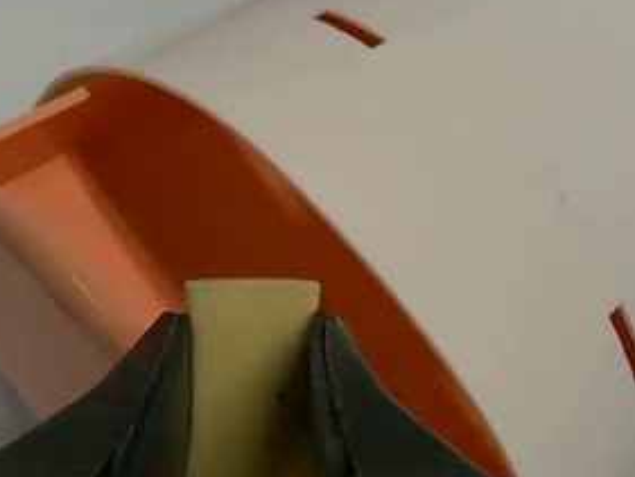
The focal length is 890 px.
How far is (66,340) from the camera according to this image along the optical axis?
0.192 m

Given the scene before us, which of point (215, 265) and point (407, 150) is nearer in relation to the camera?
point (407, 150)

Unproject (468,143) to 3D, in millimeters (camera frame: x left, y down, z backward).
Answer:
(-39, -24, -231)

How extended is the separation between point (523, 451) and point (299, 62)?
11.2 cm

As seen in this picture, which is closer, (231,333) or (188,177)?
(231,333)

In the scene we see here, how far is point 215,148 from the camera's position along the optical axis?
0.284 meters

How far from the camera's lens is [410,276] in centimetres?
20.4

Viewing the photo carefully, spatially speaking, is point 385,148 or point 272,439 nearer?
point 272,439

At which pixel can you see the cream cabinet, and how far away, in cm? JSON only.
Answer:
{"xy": [536, 114], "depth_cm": 24.5}

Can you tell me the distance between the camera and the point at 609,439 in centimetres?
23.1

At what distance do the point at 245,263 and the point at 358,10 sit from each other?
84 mm

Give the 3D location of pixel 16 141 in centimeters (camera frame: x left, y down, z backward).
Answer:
(8.3, -2.7, -24.3)

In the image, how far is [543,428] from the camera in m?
0.213

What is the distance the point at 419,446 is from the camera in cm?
9.1

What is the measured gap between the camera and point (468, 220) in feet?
0.718

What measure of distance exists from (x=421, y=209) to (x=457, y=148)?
24 millimetres

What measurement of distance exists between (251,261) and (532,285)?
0.308 ft

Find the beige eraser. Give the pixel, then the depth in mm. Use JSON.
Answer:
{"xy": [251, 374], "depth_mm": 141}

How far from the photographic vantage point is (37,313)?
0.196 metres
